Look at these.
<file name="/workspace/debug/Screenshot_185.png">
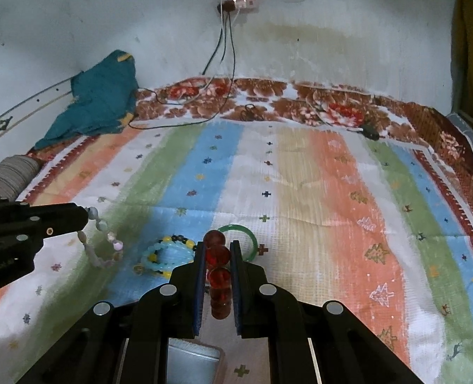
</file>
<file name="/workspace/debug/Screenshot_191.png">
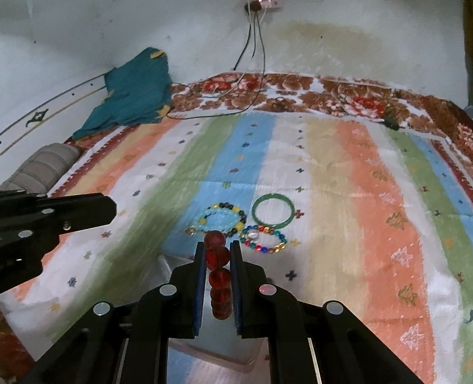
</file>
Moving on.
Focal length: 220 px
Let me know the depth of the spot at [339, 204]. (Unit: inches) 13.9
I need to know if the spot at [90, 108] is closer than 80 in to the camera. Yes
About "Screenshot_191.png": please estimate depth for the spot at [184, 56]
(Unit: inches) 37.2
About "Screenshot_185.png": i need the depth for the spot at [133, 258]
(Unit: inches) 11.4
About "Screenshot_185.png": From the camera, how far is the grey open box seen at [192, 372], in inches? 6.6
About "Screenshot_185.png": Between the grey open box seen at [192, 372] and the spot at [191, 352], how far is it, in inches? 1.0
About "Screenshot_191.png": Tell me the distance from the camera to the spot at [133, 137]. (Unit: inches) 27.0
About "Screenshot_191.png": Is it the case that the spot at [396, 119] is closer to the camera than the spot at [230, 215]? No
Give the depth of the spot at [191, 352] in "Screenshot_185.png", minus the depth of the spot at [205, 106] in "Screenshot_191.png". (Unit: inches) -25.1
